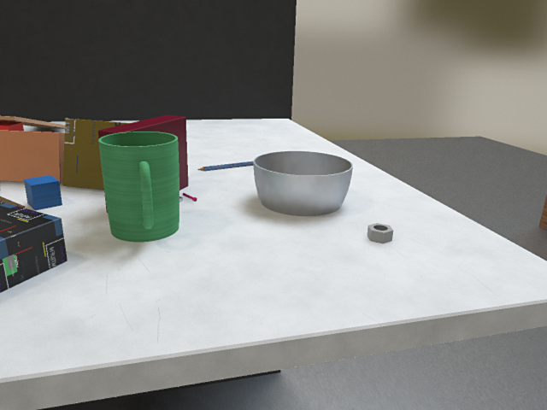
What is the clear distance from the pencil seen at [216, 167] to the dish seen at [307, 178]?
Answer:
135 millimeters
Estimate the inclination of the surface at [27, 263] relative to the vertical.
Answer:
0°
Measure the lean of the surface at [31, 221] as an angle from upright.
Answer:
90°
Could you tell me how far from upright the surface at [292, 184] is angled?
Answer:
4°
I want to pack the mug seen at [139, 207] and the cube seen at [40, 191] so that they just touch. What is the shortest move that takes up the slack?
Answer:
105 millimeters
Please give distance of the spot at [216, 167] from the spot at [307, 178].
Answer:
263 millimeters
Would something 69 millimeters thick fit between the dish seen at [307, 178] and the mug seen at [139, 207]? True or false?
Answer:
true
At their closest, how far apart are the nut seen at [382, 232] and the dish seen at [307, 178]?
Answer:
71 millimeters
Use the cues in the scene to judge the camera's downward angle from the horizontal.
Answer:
20°
